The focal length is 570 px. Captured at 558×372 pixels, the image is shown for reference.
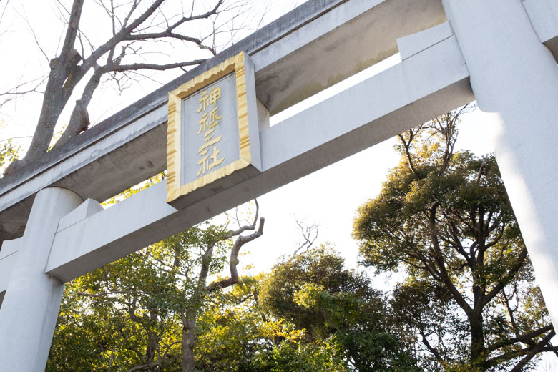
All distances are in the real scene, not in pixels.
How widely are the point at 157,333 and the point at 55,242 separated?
15.1ft

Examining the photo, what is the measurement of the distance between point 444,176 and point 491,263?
1.96 m

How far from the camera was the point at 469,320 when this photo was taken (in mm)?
11421

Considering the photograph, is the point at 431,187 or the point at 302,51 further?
the point at 431,187

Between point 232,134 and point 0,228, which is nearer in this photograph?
point 232,134

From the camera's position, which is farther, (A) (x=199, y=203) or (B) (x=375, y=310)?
(B) (x=375, y=310)

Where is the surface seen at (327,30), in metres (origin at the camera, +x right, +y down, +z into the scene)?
(0.28, -0.91, 3.34)

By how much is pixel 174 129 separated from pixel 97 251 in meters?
0.95

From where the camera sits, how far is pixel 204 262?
10.2 m

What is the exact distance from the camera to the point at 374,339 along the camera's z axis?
10.7 m

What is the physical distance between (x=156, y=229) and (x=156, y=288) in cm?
381

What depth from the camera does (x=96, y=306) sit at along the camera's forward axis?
8029 mm

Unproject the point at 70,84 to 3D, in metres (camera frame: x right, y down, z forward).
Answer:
(-2.77, -1.35, 7.29)

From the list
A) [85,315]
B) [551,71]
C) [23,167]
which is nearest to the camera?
[551,71]

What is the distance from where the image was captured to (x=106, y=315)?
810cm

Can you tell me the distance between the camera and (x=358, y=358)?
34.5ft

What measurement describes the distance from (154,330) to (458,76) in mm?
6462

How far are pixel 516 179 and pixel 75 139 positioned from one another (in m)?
3.07

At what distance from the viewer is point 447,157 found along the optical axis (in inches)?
498

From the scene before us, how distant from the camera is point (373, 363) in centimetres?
1034

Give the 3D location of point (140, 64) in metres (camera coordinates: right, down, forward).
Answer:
(-2.05, -1.79, 8.20)

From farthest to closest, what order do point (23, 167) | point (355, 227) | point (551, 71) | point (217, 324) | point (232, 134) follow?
1. point (355, 227)
2. point (217, 324)
3. point (23, 167)
4. point (232, 134)
5. point (551, 71)

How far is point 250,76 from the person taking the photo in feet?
11.3
